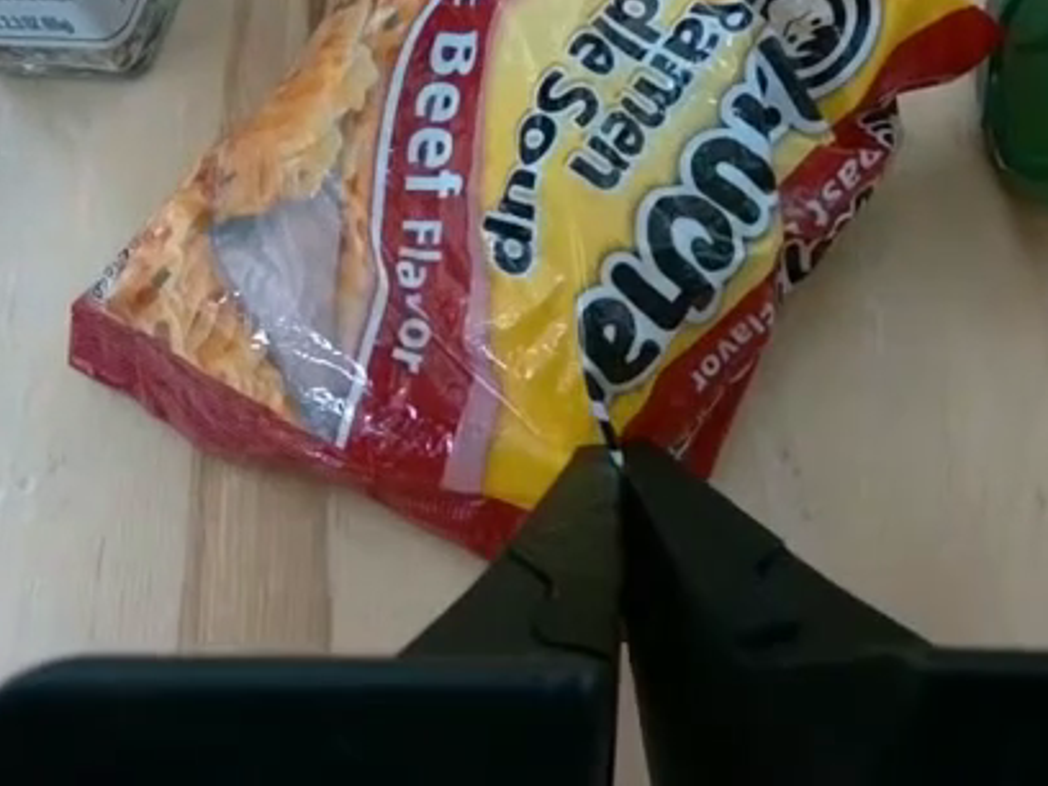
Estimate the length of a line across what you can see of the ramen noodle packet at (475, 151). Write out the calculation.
Actual size ≈ 9.1 cm
Edges: (311, 41), (765, 346)
Size in the image = sqrt((765 - 311)^2 + (346 - 41)^2) = 547 px
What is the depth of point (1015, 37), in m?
0.144
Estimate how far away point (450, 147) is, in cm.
12.2
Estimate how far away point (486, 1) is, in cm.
12.7
